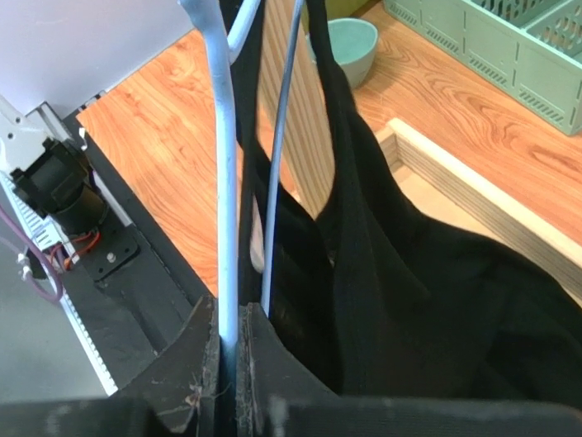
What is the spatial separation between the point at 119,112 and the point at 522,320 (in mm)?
633

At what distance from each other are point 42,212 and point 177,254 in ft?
0.54

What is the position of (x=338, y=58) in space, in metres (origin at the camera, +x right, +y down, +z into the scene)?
(0.060, -0.209, 0.718)

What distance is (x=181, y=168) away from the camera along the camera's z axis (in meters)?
0.71

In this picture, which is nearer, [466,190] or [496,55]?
[466,190]

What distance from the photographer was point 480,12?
0.61m

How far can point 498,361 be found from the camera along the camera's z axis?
0.46m

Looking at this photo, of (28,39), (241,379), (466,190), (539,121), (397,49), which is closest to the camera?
(241,379)

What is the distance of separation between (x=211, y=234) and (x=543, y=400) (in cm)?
37.8

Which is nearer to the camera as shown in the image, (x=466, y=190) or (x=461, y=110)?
(x=466, y=190)

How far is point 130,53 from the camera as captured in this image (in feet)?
3.01

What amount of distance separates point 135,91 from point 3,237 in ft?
1.00

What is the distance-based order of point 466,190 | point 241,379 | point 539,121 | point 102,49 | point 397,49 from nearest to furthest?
1. point 241,379
2. point 466,190
3. point 539,121
4. point 397,49
5. point 102,49

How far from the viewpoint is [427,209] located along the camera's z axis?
22.67 inches

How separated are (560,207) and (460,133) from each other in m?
0.14

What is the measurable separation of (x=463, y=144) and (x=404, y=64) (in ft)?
0.51

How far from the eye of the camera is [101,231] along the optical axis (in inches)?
26.41

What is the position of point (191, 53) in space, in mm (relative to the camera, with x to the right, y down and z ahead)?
(-162, -264, 853)

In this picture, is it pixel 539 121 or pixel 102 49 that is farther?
pixel 102 49

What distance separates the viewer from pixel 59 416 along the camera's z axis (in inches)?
1.25

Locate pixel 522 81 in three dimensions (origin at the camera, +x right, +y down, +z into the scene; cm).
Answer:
(24.7, -14.7, 61.2)

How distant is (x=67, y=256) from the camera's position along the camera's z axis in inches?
26.20

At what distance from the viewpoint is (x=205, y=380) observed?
0.281ft
